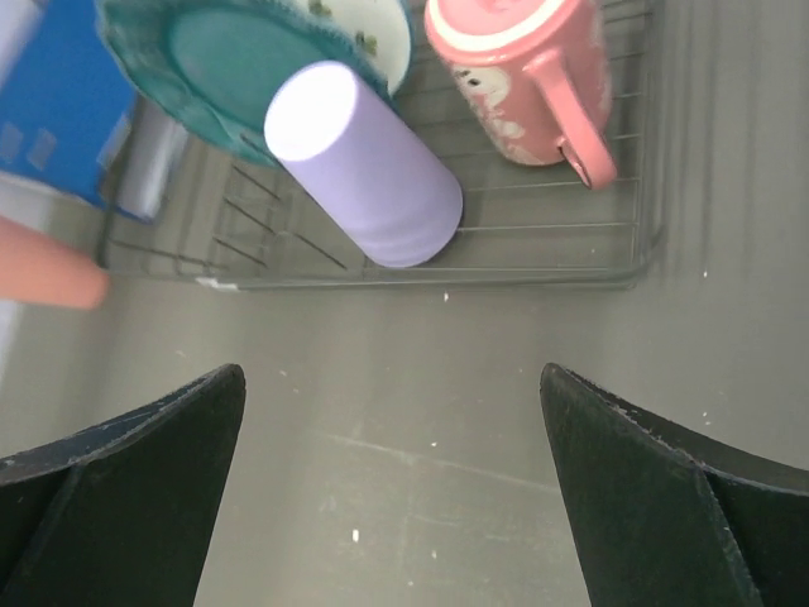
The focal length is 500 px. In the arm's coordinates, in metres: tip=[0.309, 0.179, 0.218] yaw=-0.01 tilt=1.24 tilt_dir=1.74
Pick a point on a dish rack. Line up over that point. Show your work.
Dish rack: at (535, 228)
Where the gripper would land: (532, 428)
Error right in the picture ≈ 0.014 m
Error up in the picture ≈ 0.138 m
Picture right, in the arm's axes = (cos(yaw), sin(yaw)) = (cos(-0.01), sin(-0.01)) = (1.000, -0.010)
Picture up, in the arm's axes = (-sin(yaw), cos(yaw)) = (0.010, 1.000)
Move = error right × picture right + error up × picture up = 0.014 × (1.000, -0.010) + 0.138 × (0.010, 1.000) = (0.015, 0.138) m
Goal = tip + move = (0.309, 0.179) + (0.015, 0.138) = (0.324, 0.317) m
Distance to move = √(0.015² + 0.138²) = 0.139 m
Lined up before the move (within 0.02 m)? 0.139 ≥ 0.02, so no
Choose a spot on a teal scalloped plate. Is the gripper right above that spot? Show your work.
Teal scalloped plate: at (211, 60)
Where the gripper would land: (532, 428)
Error right in the picture ≈ -0.169 m
Error up in the picture ≈ 0.239 m
Picture right, in the arm's axes = (cos(yaw), sin(yaw)) = (cos(-0.01), sin(-0.01)) = (1.000, -0.010)
Picture up, in the arm's axes = (-sin(yaw), cos(yaw)) = (0.010, 1.000)
Move = error right × picture right + error up × picture up = -0.169 × (1.000, -0.010) + 0.239 × (0.010, 1.000) = (-0.167, 0.241) m
Goal = tip + move = (0.309, 0.179) + (-0.167, 0.241) = (0.142, 0.420) m
Distance to move = √((-0.167)² + 0.241²) = 0.293 m
Lined up (within 0.02 m)? 0.293 ≥ 0.02, so no
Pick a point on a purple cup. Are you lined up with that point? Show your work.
Purple cup: at (333, 133)
Where the gripper would land: (532, 428)
Error right in the picture ≈ -0.056 m
Error up in the picture ≈ 0.133 m
Picture right, in the arm's axes = (cos(yaw), sin(yaw)) = (cos(-0.01), sin(-0.01)) = (1.000, -0.010)
Picture up, in the arm's axes = (-sin(yaw), cos(yaw)) = (0.010, 1.000)
Move = error right × picture right + error up × picture up = -0.056 × (1.000, -0.010) + 0.133 × (0.010, 1.000) = (-0.055, 0.134) m
Goal = tip + move = (0.309, 0.179) + (-0.055, 0.134) = (0.254, 0.313) m
Distance to move = √((-0.055)² + 0.134²) = 0.145 m
Lined up (within 0.02 m)? 0.145 ≥ 0.02, so no
